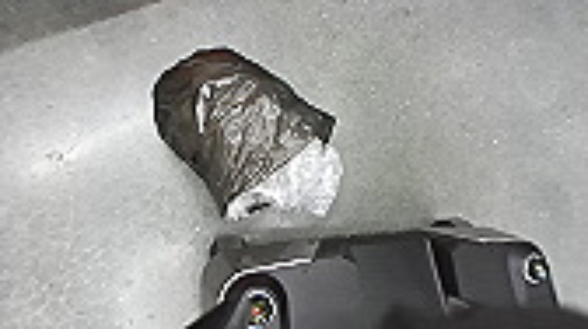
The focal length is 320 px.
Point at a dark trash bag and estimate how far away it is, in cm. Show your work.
Pixel: (236, 120)
Edge pixels: (189, 57), (277, 165)
Size in pixels = sqrt((277 - 189)**2 + (165 - 57)**2) = 139 px
Physical size ~ 25.6 cm
Depth = focal length * physical size / size in pixels = 320 * 25.6 / 139 = 58.9 cm
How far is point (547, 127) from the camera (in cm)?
111.3
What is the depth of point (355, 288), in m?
0.519
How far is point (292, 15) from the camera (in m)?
0.857
